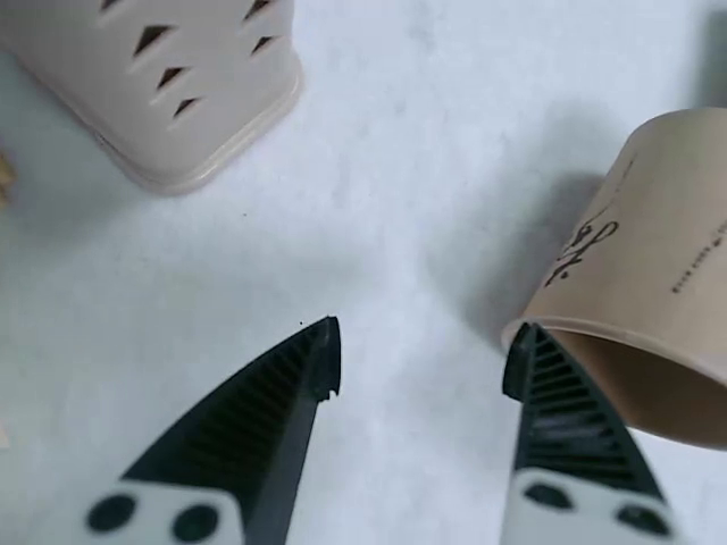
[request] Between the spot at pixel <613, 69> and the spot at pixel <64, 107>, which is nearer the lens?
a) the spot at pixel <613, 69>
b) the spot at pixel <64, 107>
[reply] b
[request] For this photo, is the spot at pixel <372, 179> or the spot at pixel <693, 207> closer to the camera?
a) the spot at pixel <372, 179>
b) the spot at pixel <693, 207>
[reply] b
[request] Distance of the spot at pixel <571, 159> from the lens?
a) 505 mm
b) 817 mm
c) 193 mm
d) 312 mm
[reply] c
